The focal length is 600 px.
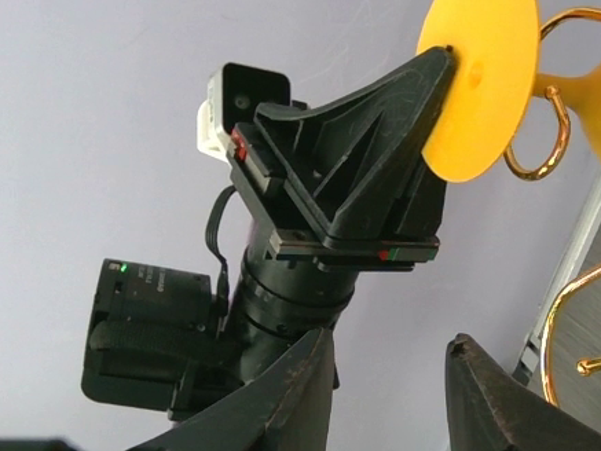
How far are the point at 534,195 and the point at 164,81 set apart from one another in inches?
16.61

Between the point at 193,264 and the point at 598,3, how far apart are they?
51.4cm

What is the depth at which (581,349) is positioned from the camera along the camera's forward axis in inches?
23.55

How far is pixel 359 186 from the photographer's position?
0.741 feet

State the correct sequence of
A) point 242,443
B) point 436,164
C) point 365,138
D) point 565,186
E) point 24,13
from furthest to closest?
point 565,186
point 24,13
point 365,138
point 436,164
point 242,443

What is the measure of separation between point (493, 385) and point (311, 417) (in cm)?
3.3

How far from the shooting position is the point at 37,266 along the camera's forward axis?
621mm

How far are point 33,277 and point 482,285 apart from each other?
49.1cm

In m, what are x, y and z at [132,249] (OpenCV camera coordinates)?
(-0.164, 0.026, 0.631)

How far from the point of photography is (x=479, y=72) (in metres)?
0.20

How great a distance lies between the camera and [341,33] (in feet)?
1.92

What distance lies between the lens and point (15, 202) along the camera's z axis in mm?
596

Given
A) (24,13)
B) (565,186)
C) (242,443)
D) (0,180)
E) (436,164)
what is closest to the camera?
(242,443)

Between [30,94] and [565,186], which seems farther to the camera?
[565,186]

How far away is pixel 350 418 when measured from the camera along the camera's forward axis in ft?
2.48

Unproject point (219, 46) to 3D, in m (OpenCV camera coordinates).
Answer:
(-0.070, -0.162, 0.574)

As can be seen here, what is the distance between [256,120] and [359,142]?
0.08 m

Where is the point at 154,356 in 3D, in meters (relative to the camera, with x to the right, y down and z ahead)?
(-0.068, 0.063, 0.292)

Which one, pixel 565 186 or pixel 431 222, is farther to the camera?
pixel 565 186

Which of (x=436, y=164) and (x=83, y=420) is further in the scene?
(x=83, y=420)

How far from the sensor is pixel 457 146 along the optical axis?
20.1 centimetres

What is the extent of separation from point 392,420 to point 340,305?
53.5 centimetres

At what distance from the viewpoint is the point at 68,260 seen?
0.62 meters
